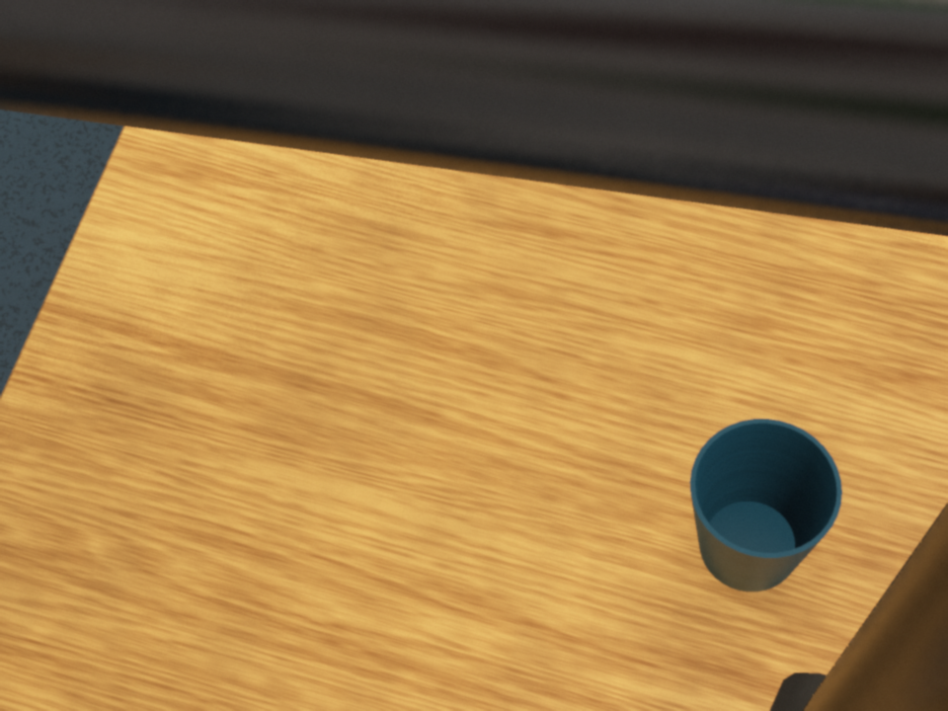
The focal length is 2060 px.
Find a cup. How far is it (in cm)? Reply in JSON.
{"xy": [761, 501], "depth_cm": 127.4}
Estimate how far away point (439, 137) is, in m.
0.581
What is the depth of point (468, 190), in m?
1.387
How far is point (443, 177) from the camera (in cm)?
139.2
